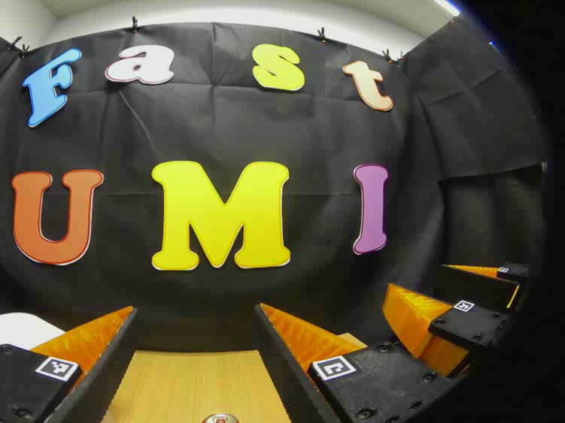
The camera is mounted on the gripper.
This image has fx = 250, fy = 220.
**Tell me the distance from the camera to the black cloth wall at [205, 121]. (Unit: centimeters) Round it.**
The camera is 59cm from the black cloth wall at [205, 121].

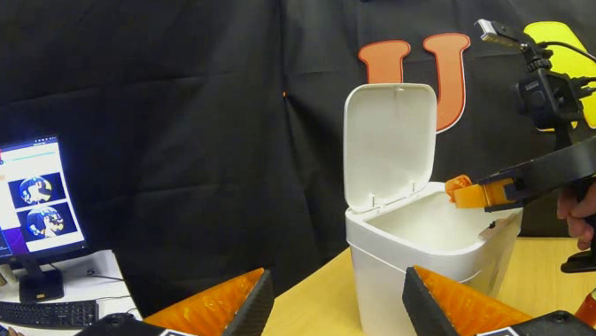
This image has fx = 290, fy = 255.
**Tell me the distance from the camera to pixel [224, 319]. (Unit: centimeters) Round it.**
The camera is 10cm from pixel [224, 319].

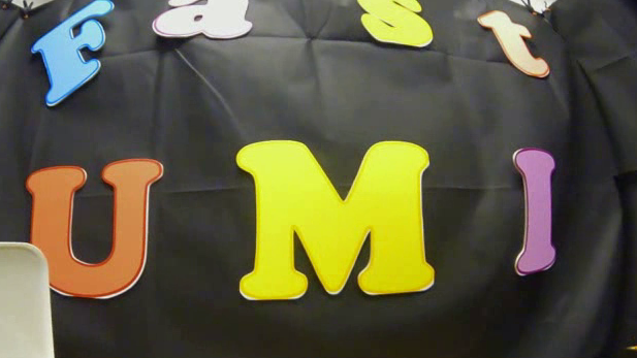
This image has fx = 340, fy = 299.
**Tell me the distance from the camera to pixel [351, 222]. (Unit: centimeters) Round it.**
The camera is 57cm from pixel [351, 222].

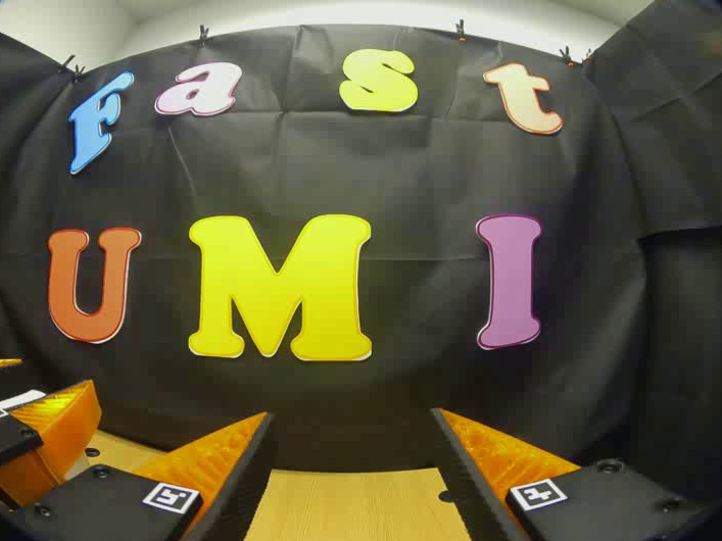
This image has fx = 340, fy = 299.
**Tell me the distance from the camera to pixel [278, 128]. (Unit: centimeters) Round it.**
The camera is 63cm from pixel [278, 128].

